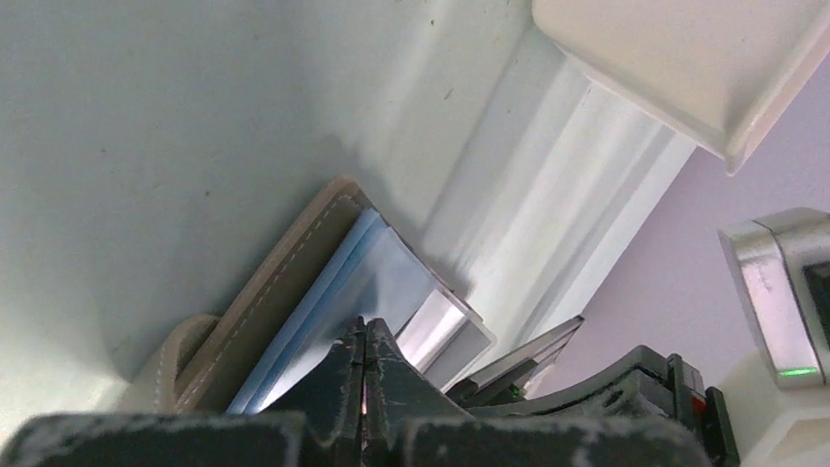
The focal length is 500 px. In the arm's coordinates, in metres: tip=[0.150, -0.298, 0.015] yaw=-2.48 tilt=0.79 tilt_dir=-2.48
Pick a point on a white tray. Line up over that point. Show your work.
White tray: pixel (710, 55)
Going straight down, the gripper lands at: (340, 312)
Gap right in the picture ≈ 0.059 m
Gap up in the picture ≈ 0.078 m
Picture right, in the arm's axes = (cos(yaw), sin(yaw)) = (cos(-2.48), sin(-2.48)) = (-0.789, -0.614)
Picture up, in the arm's axes = (-sin(yaw), cos(yaw)) = (0.614, -0.789)
Move = gap right * picture right + gap up * picture up = 0.059 * (-0.789, -0.614) + 0.078 * (0.614, -0.789) = (0.001, -0.098) m
Target = tip + move = (0.150, -0.298) + (0.001, -0.098) = (0.151, -0.396) m
Length of the move = sqrt(0.001^2 + (-0.098)^2) = 0.098 m
Lined up already (within 0.02 m)? 0.098 >= 0.02, so no
